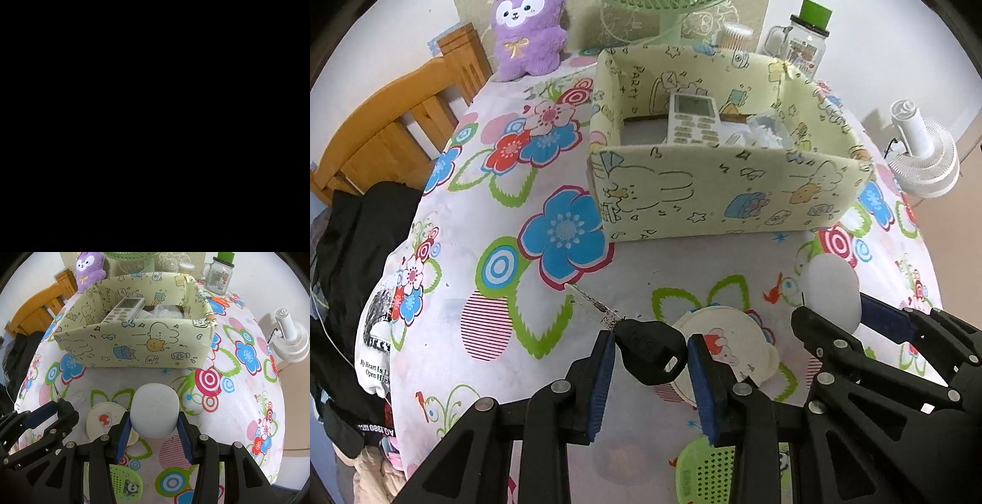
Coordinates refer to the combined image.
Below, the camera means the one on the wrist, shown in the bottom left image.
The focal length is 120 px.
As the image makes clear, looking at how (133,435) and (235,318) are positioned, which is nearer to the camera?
(133,435)

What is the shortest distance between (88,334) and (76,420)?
10.2 centimetres

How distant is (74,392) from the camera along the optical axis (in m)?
0.181

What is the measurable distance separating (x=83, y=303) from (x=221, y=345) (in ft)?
0.879

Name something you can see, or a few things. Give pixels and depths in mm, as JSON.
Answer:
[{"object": "remote control", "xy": [126, 309], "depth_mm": 163}, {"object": "storage box", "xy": [147, 343], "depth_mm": 123}]

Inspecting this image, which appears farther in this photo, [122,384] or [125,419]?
[122,384]

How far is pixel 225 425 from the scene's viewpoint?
6.16 inches

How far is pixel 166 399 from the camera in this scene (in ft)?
0.373

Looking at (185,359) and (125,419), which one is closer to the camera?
(125,419)

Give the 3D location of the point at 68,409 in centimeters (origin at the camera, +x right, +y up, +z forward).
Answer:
(-10.6, -3.1, 11.6)

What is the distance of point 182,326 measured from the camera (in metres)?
0.098

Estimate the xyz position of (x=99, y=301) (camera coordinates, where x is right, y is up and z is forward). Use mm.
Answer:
(-113, 173, 182)

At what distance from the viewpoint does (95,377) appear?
189 millimetres

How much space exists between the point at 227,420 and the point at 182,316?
20.8 cm

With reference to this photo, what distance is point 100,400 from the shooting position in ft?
0.577

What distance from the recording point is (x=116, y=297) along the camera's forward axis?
0.185 metres

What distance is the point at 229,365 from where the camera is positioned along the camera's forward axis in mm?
189

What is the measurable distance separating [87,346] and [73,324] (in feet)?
0.185
